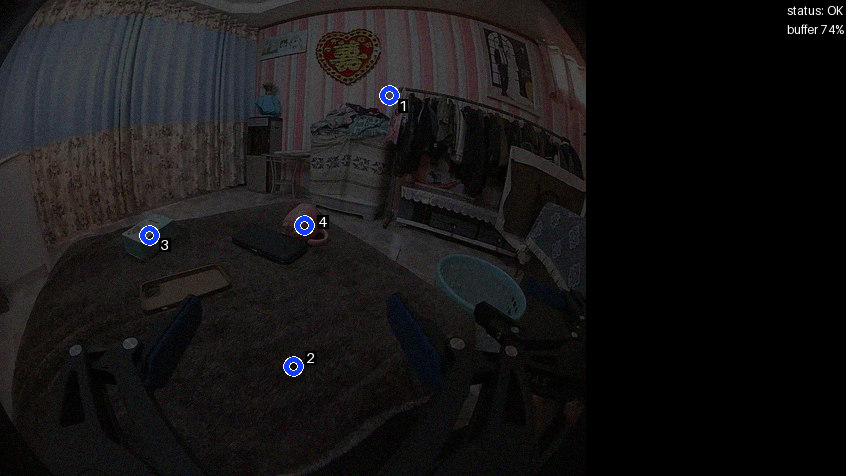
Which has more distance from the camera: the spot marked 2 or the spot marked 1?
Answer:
spot marked 1
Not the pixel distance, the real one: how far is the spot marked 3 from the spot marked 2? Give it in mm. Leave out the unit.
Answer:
362
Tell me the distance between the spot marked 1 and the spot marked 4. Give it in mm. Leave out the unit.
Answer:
2381
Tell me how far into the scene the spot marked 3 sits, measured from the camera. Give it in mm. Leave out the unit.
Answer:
388
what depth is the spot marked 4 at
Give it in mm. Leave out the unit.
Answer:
474
